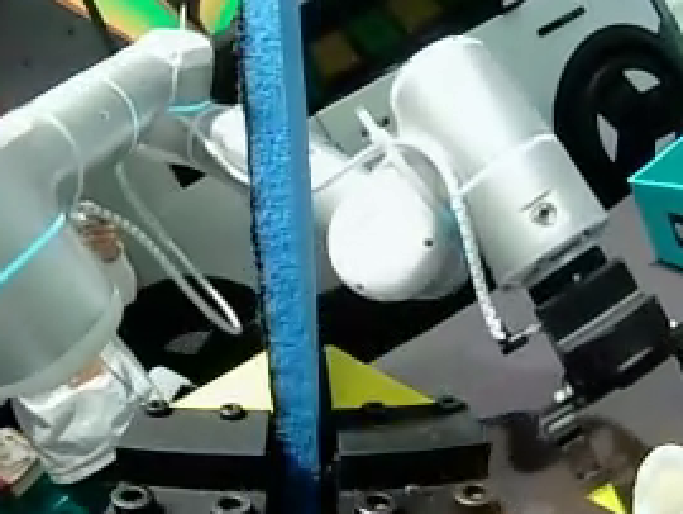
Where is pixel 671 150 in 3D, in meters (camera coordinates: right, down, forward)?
(0.498, -0.135, 0.683)

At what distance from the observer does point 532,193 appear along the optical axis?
0.337 meters

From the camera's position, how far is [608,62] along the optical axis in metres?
2.580

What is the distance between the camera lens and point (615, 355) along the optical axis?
0.291 m

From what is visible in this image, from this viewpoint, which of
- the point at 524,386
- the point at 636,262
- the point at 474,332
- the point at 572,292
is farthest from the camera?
the point at 474,332

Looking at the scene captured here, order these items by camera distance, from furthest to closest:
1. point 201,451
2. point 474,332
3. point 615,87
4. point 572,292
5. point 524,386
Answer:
point 615,87 → point 474,332 → point 524,386 → point 572,292 → point 201,451

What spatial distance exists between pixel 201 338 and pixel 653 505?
2.661 meters

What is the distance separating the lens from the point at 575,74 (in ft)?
8.500

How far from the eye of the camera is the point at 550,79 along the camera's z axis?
2596 millimetres

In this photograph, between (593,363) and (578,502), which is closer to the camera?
(593,363)

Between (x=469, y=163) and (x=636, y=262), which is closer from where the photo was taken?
(x=469, y=163)

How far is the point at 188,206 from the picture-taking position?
8.701 feet

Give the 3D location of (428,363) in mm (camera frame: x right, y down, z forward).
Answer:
(148, 183, 895)

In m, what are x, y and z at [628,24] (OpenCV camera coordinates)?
(1.701, -1.256, 2.572)

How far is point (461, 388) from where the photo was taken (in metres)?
0.765

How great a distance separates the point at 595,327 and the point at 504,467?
12.75 inches

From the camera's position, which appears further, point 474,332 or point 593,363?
point 474,332

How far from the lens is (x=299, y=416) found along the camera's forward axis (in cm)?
9.1

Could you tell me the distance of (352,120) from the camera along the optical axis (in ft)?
8.480

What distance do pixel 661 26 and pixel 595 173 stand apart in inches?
40.90

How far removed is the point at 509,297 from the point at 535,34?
216.5 centimetres

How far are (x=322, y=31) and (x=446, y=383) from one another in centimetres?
224.9

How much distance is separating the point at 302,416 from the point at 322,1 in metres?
2.809
